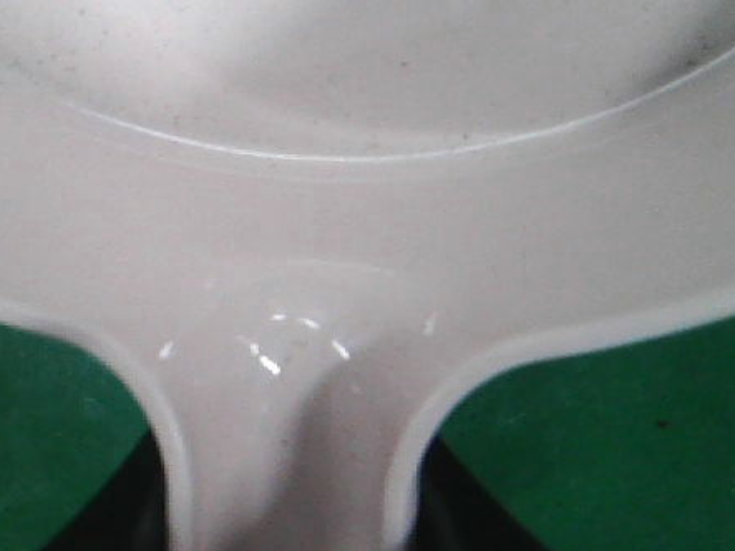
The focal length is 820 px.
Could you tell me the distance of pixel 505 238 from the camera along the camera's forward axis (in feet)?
0.410

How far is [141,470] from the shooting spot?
0.092 metres

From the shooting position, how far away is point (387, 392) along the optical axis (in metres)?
0.106

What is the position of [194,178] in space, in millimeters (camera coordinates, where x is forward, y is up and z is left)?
(155, 19, 33)

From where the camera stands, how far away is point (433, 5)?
144mm

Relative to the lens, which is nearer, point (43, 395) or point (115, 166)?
point (115, 166)

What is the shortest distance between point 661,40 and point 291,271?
0.268 feet

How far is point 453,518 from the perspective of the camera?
0.287 ft

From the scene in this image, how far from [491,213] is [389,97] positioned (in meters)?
0.039

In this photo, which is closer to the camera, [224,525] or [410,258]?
[224,525]

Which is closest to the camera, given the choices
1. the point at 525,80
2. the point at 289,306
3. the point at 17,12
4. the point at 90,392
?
the point at 289,306

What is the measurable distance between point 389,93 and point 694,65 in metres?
0.053

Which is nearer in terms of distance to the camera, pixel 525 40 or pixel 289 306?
pixel 289 306

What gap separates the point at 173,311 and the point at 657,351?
0.118m

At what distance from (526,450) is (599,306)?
89 millimetres

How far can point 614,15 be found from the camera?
148 millimetres

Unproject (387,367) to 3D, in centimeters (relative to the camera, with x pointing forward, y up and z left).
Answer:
(10.9, -1.2, -0.3)

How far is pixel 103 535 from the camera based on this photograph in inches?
3.11

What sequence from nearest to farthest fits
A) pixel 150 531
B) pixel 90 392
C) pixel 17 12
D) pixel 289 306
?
pixel 150 531
pixel 289 306
pixel 17 12
pixel 90 392

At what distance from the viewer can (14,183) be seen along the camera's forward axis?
0.121 m

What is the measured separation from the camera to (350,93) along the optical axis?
0.527 feet

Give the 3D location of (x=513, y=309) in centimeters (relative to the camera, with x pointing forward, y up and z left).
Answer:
(11.4, -0.5, -2.0)

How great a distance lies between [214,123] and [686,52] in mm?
88
